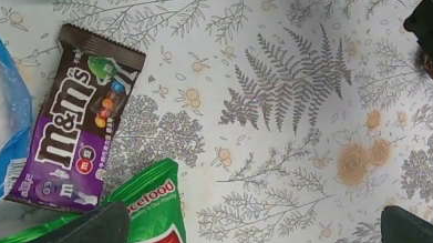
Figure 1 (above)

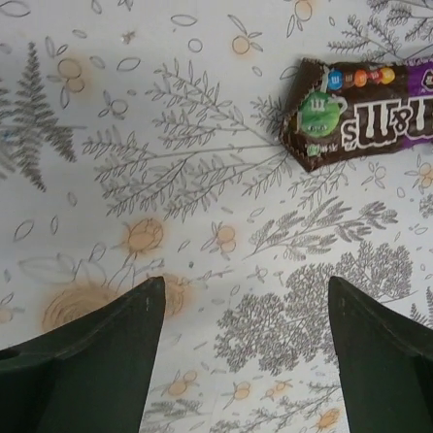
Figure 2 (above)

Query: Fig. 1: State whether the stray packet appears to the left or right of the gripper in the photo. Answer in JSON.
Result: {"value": "left"}
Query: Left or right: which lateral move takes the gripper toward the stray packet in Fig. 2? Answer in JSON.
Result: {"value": "right"}
